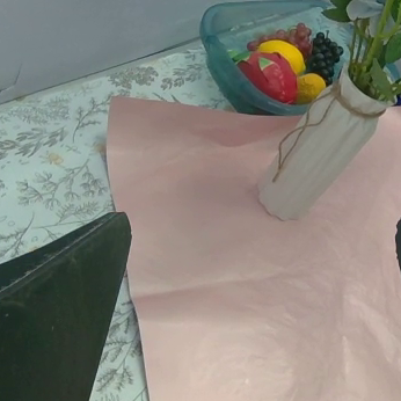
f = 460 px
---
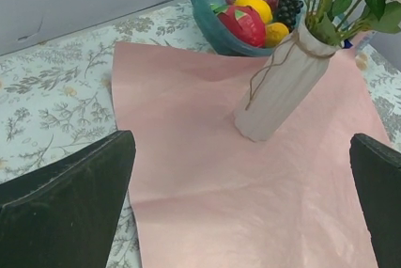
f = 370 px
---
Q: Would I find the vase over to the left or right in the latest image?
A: right
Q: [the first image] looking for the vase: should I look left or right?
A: right
